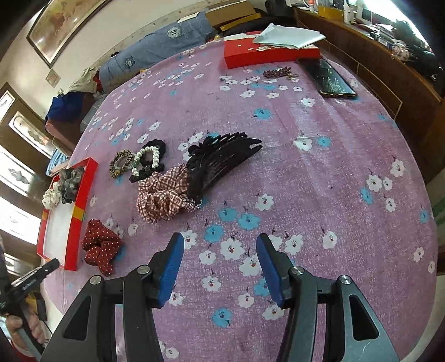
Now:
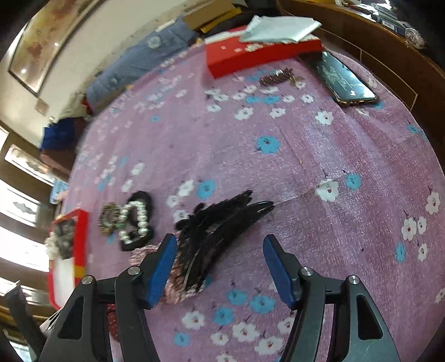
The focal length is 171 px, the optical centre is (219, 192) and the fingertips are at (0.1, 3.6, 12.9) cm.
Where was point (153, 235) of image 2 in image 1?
[164, 169]
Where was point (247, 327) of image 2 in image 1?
[234, 244]
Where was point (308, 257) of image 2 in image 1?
[287, 185]
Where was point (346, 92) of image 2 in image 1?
[329, 87]
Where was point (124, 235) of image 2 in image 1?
[135, 171]
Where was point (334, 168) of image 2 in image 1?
[309, 131]
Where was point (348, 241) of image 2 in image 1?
[318, 179]
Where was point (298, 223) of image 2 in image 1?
[279, 162]
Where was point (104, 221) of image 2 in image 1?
[115, 165]
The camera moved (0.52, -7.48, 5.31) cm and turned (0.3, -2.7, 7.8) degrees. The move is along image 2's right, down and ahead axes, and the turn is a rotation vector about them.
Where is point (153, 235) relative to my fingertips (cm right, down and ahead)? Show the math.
Same point in image 1: (164, 169)
Lens distortion: small
With the camera's turn undone = (164, 169) rotated by (-0.3, 2.7, -7.8) degrees = (170, 177)
Disparity in y = 177 - 235 = -58 px
Pixels from centre = 177 - 192 = -15 px
Depth = (focal length · move down - pixels from centre · move ahead) / disparity = (171 · (-7.48) - (-15) · 5.31) / (-58) = (-1279.08 - (-79.65)) / (-58) = -1199.43 / (-58) = 20.7 cm
Right of the camera ≈ -8.6 cm
Down from the camera ≈ 5.7 cm
Offset = (right, down, depth) - fingertips = (-8.6, 5.7, 20.7) - (0.1, 3.6, 12.9) = (-8.7, 2.1, 7.8) cm
Between the fingers? no
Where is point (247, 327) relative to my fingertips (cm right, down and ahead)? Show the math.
Same point in image 1: (234, 244)
Lens distortion: too large to triangulate
Estimated depth ≈ 12.3 cm
Right of the camera ≈ 2.7 cm
Down from the camera ≈ 12.9 cm
Offset = (right, down, depth) - fingertips = (2.7, 12.9, 12.3) - (0.1, 3.6, 12.9) = (2.6, 9.3, -0.6) cm
Between the fingers? no
